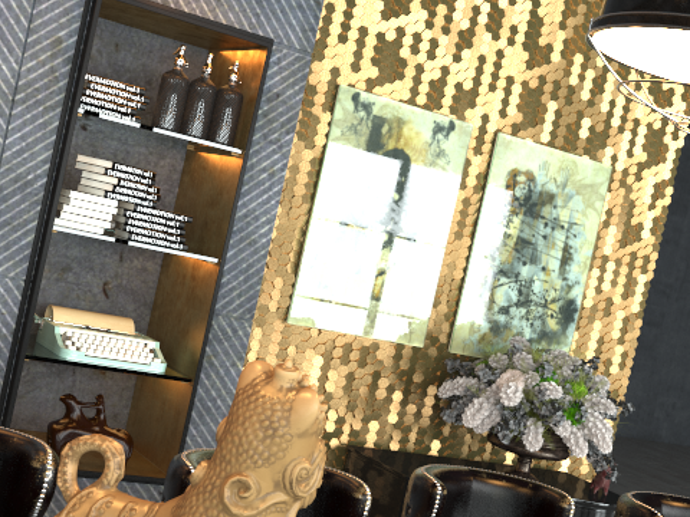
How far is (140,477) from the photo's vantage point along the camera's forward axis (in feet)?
16.8

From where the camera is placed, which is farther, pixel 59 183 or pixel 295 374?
pixel 59 183

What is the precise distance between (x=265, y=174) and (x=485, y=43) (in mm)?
1373

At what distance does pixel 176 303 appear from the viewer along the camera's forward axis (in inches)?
216

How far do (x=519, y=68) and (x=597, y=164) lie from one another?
654 millimetres

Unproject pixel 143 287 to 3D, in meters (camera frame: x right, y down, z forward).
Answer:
(-0.88, 0.13, 5.71)

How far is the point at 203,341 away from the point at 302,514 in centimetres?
213

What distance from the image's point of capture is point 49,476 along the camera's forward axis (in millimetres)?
2670

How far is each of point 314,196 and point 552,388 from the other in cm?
135

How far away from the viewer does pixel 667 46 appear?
2814mm

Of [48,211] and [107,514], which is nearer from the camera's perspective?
[107,514]

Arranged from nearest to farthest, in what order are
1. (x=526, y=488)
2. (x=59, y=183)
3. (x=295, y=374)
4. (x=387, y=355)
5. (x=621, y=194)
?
(x=295, y=374) < (x=526, y=488) < (x=59, y=183) < (x=387, y=355) < (x=621, y=194)

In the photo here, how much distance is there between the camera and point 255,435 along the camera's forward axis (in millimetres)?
2059

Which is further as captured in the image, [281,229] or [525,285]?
[525,285]

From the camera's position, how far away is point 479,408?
559 centimetres

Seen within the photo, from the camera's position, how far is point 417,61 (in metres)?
5.82

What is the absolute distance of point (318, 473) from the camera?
2.11m

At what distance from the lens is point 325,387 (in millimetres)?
5802

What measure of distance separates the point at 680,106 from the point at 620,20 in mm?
4327

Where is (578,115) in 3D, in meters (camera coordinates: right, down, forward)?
(1.15, -0.71, 6.26)

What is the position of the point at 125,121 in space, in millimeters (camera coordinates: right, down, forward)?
(-820, -515, 4945)

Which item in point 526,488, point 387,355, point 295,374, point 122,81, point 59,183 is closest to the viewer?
point 295,374

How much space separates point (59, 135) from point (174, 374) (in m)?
1.04
